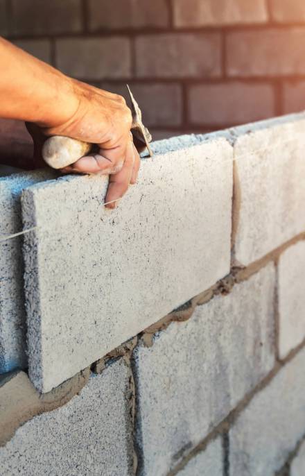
### Measure longest side of the concrete block seen at x=123, y=252. [centimeters] Just the number.
38

